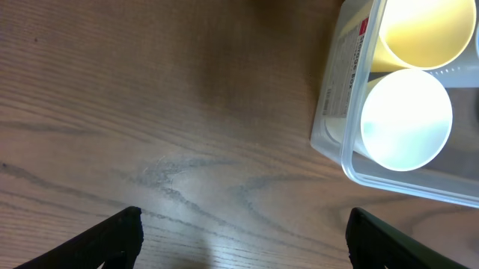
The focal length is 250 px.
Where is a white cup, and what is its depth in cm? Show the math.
Pixel: (406, 115)
Edges: (394, 169), (418, 69)
Span in pixels = √((418 − 394)² + (169 − 69)²) = 103 px
Real span ≈ 7.7 cm
Distance from the camera = focal length × real span / span in pixels = 250 × 7.7 / 103 = 18.7 cm
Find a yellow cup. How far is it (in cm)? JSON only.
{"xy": [426, 30], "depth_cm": 19.9}
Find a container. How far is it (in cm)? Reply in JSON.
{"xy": [444, 180], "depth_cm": 29.4}
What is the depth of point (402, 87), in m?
0.183
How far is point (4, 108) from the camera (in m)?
0.233
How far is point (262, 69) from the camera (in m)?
0.256
